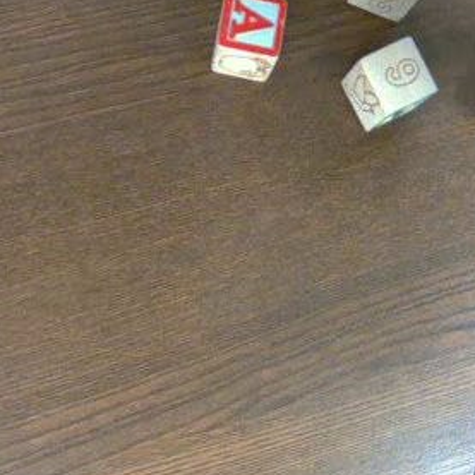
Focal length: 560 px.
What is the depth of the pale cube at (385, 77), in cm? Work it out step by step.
Actual size ~ 3.2 cm
Edge pixels: (374, 54), (403, 114)
Size in the image = sqrt((403 - 374)**2 + (114 - 54)**2) = 67 px
Depth = focal length * actual size / size in the image = 560 * 3.2 / 67 = 26.7 cm
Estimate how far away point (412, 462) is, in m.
0.29
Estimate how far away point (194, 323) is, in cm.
28.3
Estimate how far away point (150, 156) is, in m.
0.29
